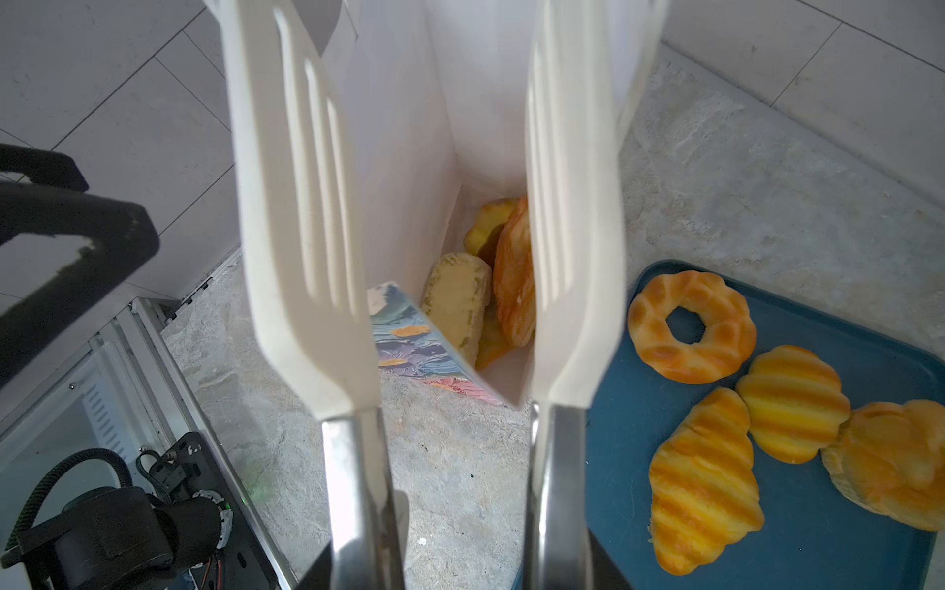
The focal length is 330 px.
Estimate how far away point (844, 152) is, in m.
0.349
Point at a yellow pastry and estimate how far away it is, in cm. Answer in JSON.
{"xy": [707, 509], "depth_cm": 26.1}
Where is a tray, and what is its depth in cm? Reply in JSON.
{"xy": [825, 544], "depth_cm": 27.9}
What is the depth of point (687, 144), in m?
0.381
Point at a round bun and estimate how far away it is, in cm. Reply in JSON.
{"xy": [697, 363], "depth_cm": 30.2}
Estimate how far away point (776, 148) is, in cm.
36.2
